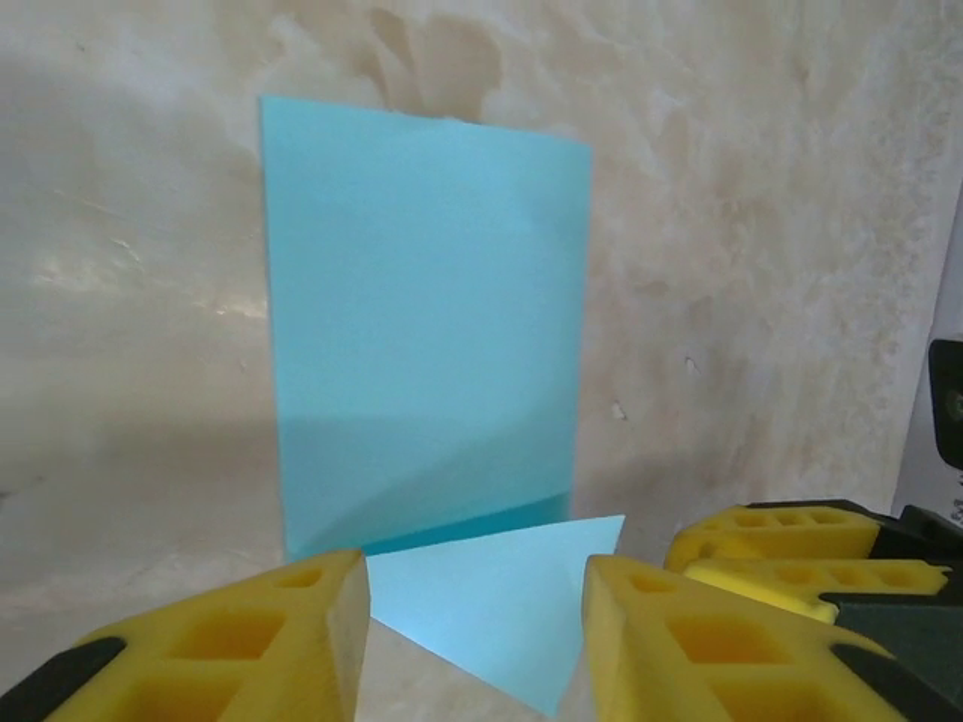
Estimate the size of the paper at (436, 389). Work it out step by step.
True size ≈ 11.0 cm
Edge pixels: (424, 119), (444, 539)
Size in the image = √((444 − 424)² + (539 − 119)²) = 420 px
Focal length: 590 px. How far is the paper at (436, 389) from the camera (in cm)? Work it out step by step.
Depth = focal length × true size ÷ size in the image = 590 × 11.0 ÷ 420 = 15.5 cm
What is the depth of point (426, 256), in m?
0.147
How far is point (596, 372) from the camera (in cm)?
20.3
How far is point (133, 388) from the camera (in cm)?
10.8
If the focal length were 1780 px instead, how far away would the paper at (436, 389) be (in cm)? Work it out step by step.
Depth = focal length × true size ÷ size in the image = 1780 × 11.0 ÷ 420 = 46.6 cm
